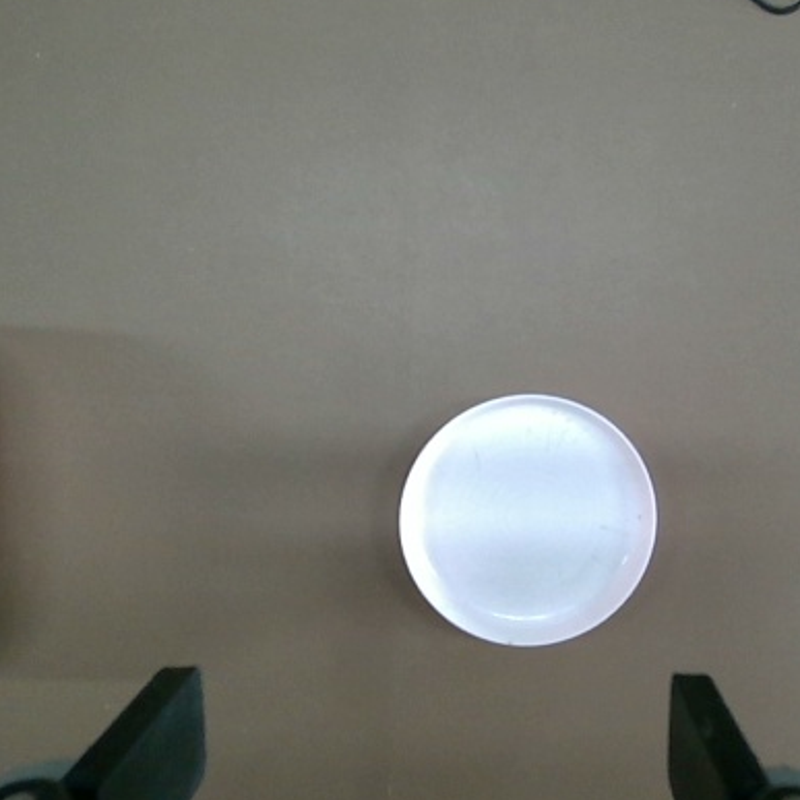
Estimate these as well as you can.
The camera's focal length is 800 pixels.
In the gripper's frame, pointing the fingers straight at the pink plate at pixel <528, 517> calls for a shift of 38 millimeters to the right and 75 millimeters down.
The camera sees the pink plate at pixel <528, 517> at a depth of 593 millimeters.
